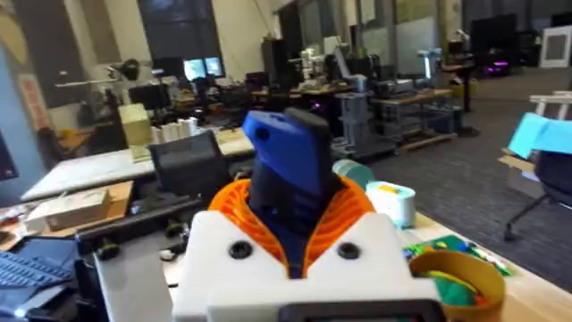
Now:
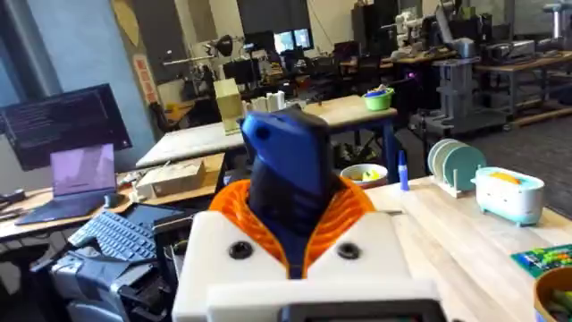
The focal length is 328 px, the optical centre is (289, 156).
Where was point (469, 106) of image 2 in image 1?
[367, 134]
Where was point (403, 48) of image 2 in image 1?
[309, 81]
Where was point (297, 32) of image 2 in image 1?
[208, 60]
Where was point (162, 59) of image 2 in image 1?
[54, 80]
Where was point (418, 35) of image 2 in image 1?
[322, 70]
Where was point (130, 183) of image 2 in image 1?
[15, 218]
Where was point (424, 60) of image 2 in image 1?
[327, 92]
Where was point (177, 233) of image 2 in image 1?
[101, 239]
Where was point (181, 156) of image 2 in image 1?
[81, 186]
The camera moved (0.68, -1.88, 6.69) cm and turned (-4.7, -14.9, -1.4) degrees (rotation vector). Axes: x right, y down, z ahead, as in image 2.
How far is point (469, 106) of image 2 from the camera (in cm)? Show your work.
Match in image 1: (367, 134)
Lens distortion: small
Without the rotation = (367, 134) rotated by (4.7, 14.9, 1.4) degrees = (468, 106)
Disparity in x = 468 − 469 = -1 px, too small to triangulate
Depth ≈ 374.5 cm
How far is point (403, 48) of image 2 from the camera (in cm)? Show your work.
Match in image 1: (309, 81)
Lens distortion: small
Without the rotation = (309, 81) rotated by (4.7, 14.9, 1.4) degrees = (402, 49)
Disparity in x = 402 − 403 = -1 px, too small to triangulate
Depth ≈ 459.0 cm
